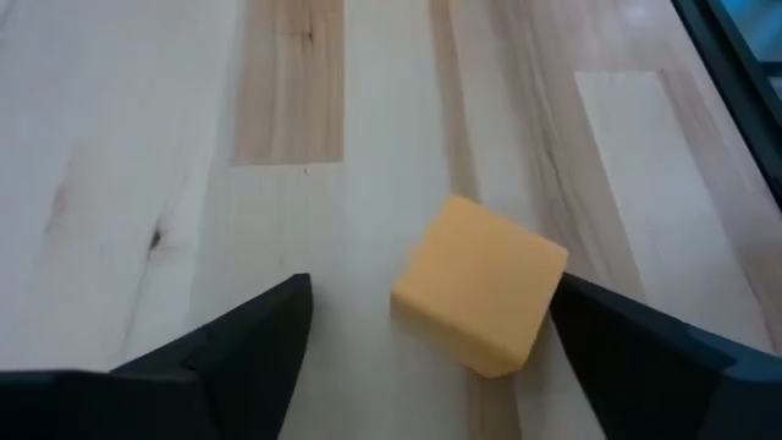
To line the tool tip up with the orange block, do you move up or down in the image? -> Up
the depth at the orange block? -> 8.5 centimetres
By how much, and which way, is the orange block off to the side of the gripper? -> 0.8 centimetres right
